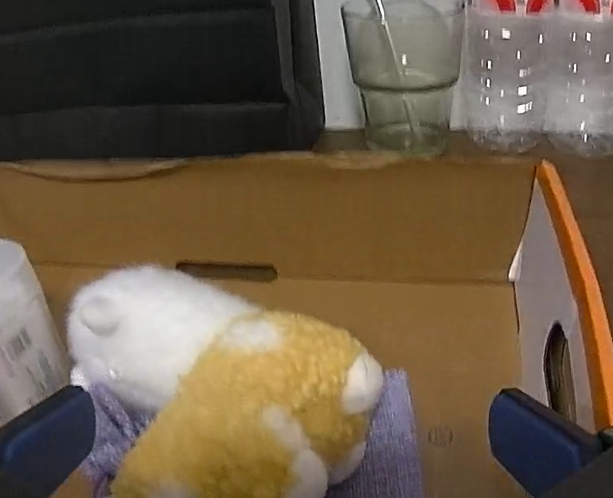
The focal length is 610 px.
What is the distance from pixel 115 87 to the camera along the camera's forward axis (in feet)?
1.29

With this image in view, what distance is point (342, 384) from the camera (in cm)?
18.4

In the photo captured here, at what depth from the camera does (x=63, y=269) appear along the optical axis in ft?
1.14

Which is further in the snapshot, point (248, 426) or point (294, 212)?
point (294, 212)

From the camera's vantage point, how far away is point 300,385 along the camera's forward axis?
178 millimetres

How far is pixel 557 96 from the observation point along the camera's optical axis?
409 millimetres

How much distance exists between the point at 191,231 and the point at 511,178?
16.4cm

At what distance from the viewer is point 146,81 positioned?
38.6cm

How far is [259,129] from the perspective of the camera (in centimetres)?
38.7

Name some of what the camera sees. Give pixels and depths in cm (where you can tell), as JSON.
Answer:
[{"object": "purple cloth", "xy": [374, 486], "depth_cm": 20.6}, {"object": "glass", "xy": [403, 76]}, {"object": "white-and-yellow plush toy", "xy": [234, 410], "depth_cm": 16.8}]

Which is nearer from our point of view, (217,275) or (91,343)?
(91,343)

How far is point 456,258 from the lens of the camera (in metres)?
0.30

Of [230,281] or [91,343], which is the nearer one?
[91,343]

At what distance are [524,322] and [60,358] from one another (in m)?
0.20

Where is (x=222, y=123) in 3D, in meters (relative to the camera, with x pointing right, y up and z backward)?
(-0.055, 0.082, -0.390)

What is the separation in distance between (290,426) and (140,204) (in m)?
0.18

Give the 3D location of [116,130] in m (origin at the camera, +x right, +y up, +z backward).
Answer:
(-0.134, 0.084, -0.410)

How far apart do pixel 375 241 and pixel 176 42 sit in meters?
0.18
